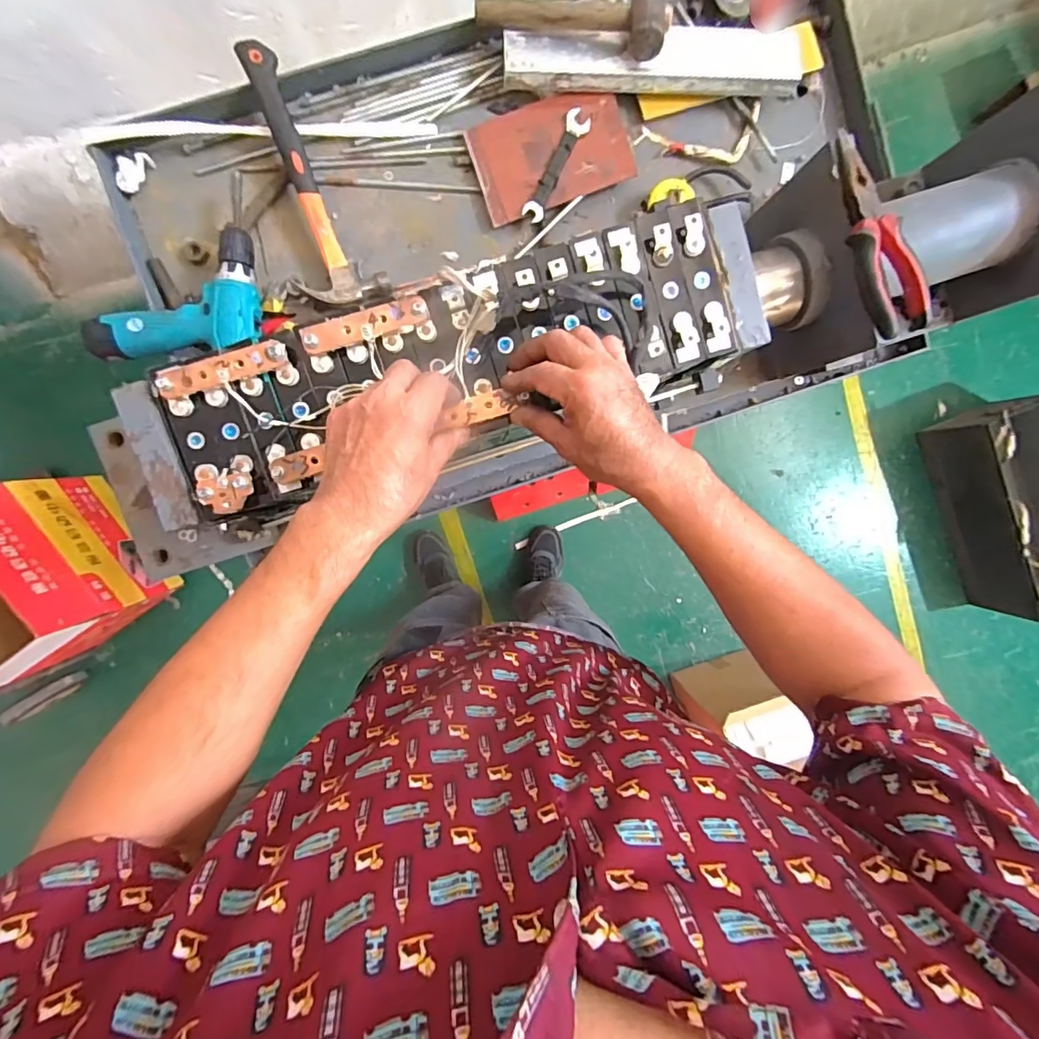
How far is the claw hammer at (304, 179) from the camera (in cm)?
66.8
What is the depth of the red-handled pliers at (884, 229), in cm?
47.1
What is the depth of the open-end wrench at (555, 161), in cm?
69.2
